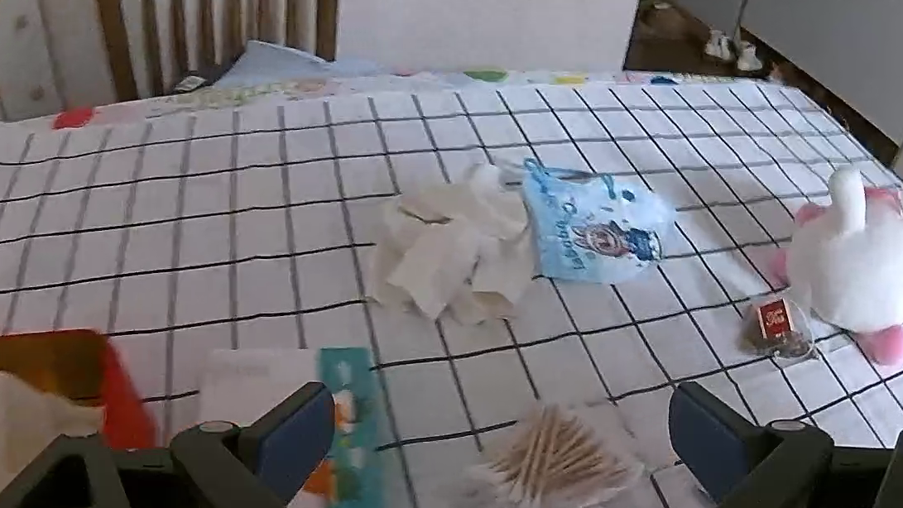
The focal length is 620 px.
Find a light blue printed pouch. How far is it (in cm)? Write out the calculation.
Location: (593, 231)
Edges: (528, 217), (662, 242)
Apparent span = √((662 - 528)² + (242 - 217)²) = 136 px
Real span ≈ 9.4 cm
Distance = focal length · real span / apparent span = 620 · 9.4 / 136 = 42.9 cm
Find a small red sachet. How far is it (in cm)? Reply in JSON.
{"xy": [775, 326], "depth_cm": 34.0}
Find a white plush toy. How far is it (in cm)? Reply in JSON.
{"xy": [862, 264], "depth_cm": 33.6}
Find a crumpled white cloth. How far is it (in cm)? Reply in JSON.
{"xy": [448, 251], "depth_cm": 35.8}
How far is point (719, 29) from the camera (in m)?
2.637
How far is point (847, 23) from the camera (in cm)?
197.8
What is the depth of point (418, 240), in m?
0.360
